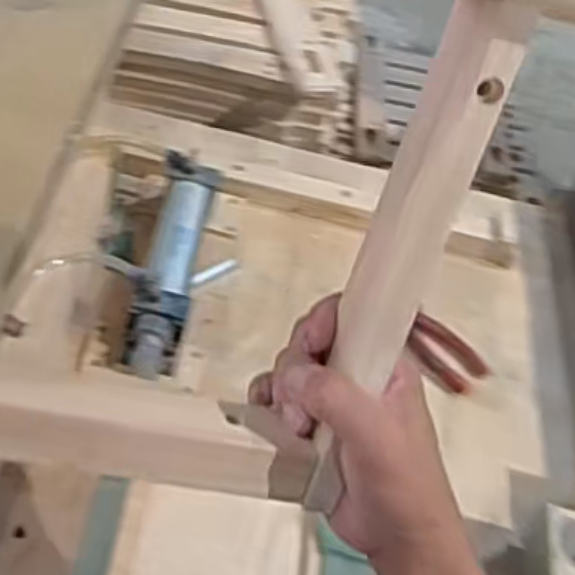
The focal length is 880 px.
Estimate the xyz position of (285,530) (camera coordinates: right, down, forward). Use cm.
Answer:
(-0.8, 21.2, 85.5)

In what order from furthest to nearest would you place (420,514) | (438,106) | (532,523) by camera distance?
(532,523), (420,514), (438,106)

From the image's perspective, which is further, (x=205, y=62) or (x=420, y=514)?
(x=205, y=62)

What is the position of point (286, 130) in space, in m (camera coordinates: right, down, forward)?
(-0.001, -0.258, 1.451)

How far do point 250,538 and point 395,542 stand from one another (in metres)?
0.361

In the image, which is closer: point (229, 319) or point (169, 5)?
point (229, 319)

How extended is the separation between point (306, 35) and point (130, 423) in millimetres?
1048

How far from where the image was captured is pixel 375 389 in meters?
0.494

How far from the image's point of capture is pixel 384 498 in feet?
1.602

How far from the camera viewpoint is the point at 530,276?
1142mm

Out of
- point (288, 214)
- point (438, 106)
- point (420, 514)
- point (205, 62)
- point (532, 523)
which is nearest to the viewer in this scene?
point (438, 106)

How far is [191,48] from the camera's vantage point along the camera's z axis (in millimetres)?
1442

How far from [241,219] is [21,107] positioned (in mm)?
306

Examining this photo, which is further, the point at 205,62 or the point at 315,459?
the point at 205,62

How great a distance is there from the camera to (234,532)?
2.769 ft

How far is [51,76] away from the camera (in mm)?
946

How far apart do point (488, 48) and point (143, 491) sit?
56.0 cm

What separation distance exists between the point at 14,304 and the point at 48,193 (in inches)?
4.52

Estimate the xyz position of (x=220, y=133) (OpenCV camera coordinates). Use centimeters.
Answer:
(-8.9, -20.7, 117.9)

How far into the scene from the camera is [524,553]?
89.0 centimetres

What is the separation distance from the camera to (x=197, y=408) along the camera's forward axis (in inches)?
20.24

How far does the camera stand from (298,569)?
83.3 cm

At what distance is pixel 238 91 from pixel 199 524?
29.70 inches
